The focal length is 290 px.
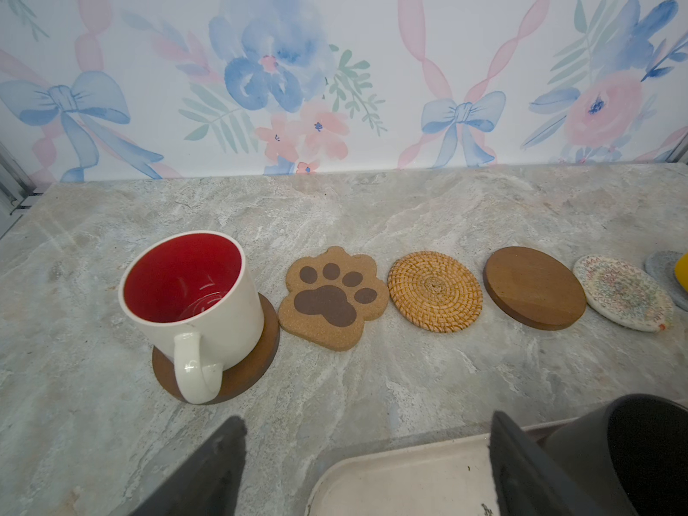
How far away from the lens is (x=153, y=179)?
493 millimetres

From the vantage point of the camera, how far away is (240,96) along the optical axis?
427 mm

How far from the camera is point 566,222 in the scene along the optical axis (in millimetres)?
409

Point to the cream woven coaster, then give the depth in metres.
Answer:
(624, 293), 0.315 metres

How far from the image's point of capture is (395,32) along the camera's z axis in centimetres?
39.5

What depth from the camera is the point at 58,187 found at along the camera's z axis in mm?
443

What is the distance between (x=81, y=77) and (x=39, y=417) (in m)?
0.379

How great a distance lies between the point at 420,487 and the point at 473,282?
7.95 inches

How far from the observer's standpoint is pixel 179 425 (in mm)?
237

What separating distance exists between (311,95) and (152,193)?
0.265m

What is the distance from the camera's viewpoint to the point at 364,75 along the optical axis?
0.425 m

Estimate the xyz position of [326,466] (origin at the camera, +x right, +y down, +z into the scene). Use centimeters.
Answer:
(-1.3, 14.8, 21.7)

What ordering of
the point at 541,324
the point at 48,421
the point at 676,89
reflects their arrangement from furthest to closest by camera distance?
the point at 676,89, the point at 541,324, the point at 48,421

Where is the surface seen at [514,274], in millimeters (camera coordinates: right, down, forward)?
(201, 19, 326)

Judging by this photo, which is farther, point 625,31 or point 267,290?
point 625,31

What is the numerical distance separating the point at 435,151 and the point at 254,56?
12.35 inches

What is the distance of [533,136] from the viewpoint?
515 millimetres

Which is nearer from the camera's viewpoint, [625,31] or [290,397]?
[290,397]
